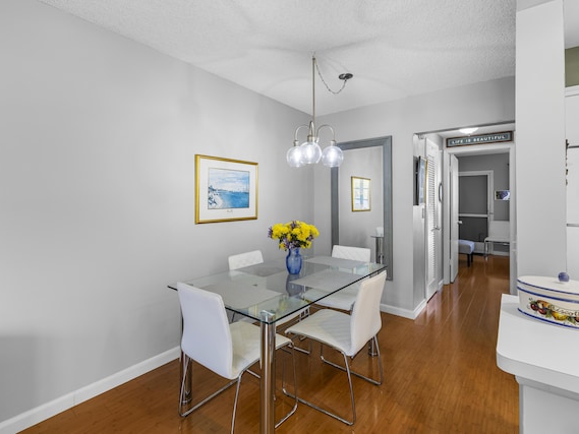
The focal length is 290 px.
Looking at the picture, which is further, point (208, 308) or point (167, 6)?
point (167, 6)

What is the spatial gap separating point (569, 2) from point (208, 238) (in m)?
3.12

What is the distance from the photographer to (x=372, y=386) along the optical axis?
2192 mm

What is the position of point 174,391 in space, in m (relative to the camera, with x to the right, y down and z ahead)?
(-0.85, 1.29, 2.15)

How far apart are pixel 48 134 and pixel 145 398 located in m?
1.91

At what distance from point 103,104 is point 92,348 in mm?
1758

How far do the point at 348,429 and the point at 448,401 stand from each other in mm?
777

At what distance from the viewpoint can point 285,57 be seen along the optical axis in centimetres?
252

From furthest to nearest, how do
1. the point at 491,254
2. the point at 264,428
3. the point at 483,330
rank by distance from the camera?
the point at 491,254, the point at 483,330, the point at 264,428

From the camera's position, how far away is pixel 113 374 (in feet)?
7.20

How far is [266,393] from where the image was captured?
1538 mm

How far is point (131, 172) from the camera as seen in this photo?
7.46ft

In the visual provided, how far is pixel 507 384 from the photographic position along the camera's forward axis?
2.17 metres

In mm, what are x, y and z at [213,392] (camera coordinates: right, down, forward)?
(-561, 1296, 2136)

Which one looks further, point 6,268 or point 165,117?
point 165,117

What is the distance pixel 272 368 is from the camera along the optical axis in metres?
1.57

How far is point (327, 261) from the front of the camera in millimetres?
2875

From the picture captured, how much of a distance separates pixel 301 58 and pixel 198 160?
130 centimetres

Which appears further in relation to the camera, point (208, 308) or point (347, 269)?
point (347, 269)

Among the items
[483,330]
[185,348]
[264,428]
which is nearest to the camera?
[264,428]

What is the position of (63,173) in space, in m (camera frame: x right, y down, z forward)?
(-1.50, -0.29, 1.94)

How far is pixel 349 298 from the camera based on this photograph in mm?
2768

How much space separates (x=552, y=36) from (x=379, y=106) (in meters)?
2.25
